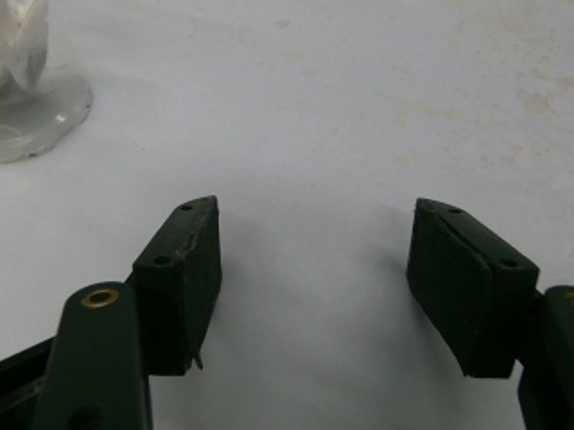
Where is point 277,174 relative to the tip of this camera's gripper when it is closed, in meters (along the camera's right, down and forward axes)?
(-0.011, -0.019, 0.013)

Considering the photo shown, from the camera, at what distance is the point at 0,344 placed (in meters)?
0.10

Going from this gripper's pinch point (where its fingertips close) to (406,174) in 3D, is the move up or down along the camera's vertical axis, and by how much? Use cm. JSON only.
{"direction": "up", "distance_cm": 1.9}

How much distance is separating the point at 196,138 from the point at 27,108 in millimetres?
59

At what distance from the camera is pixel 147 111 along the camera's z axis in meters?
0.14

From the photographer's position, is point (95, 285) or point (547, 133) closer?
point (95, 285)

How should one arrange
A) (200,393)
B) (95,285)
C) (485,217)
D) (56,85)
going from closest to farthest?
(95,285)
(200,393)
(485,217)
(56,85)

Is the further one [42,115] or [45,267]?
[42,115]

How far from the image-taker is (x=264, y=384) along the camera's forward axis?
0.312ft

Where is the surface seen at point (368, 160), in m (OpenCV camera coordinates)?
(0.027, -0.018, 0.129)

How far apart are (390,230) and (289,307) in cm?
3.8

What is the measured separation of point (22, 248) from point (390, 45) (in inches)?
5.86

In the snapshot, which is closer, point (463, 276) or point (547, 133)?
point (463, 276)

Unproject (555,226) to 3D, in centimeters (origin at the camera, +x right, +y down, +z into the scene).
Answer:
(8.1, 0.4, 11.8)

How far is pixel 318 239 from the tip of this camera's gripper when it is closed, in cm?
0.3

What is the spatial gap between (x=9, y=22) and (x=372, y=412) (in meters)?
0.14

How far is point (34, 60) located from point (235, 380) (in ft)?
0.36

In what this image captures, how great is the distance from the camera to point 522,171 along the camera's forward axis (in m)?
0.13

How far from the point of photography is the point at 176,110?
5.43 inches

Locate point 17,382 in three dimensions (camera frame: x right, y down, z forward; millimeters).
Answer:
(-42, 26, 60)

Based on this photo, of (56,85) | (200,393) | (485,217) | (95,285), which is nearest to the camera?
(95,285)

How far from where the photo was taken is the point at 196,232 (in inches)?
3.07

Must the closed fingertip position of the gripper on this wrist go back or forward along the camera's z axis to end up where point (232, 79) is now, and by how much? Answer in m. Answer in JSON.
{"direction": "forward", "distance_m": 0.033}

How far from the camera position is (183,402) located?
0.304ft

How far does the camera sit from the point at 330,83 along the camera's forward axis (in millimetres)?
146

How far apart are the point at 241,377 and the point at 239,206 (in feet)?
0.16

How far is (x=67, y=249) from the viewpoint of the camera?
11.1 cm
